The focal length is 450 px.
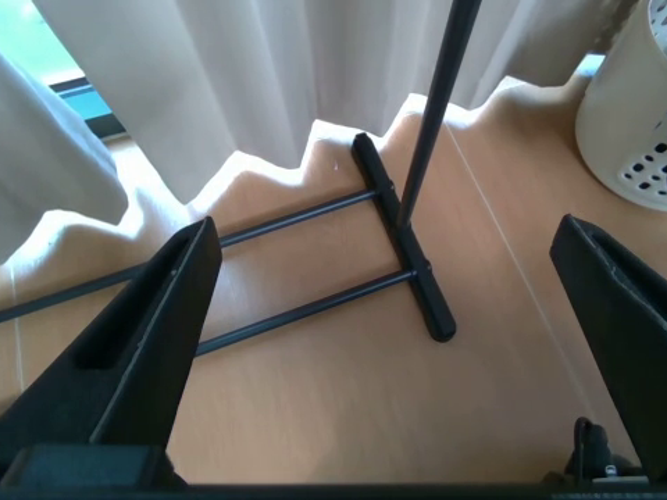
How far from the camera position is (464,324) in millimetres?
750

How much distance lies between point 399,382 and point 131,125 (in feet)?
1.74

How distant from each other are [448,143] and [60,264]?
735 mm

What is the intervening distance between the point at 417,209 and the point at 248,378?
416 millimetres

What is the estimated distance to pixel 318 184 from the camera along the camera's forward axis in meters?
0.85

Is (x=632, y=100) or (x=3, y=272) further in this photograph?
(x=3, y=272)

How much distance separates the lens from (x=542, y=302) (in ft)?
2.50

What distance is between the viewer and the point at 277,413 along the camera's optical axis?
2.322ft

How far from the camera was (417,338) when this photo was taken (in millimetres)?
745

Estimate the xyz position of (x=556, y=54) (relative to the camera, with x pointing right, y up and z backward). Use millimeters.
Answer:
(414, 363, -820)

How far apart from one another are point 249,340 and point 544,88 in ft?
2.46

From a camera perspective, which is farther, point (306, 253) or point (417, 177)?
point (306, 253)

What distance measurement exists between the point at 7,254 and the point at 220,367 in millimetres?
412

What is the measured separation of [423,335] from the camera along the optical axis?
0.75m

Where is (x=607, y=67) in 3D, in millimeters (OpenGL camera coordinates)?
(465, 310, -743)

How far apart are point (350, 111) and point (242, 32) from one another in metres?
0.29

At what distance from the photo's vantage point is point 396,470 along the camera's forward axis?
673mm

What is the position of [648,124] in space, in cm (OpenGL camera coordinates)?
(48.5, 19.4, -67.2)

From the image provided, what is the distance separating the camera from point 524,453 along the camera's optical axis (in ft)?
2.22

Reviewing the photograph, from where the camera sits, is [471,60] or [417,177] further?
[471,60]

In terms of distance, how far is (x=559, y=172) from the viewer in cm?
85.4
